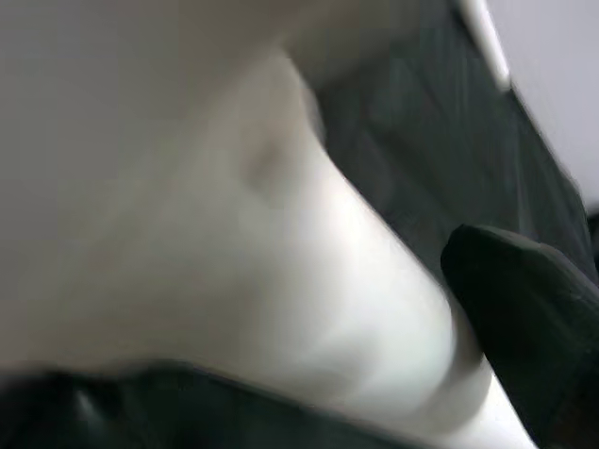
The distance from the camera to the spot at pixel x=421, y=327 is 0.07 meters.
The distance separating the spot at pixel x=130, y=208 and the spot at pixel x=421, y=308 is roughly 0.06 meters.
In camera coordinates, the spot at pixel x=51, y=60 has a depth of 0.07 meters.
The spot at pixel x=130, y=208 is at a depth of 0.06 meters.
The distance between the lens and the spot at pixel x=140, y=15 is 0.07 meters.
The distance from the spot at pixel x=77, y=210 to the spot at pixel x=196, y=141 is 0.02 meters.
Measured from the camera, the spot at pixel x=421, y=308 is 0.08 meters away.
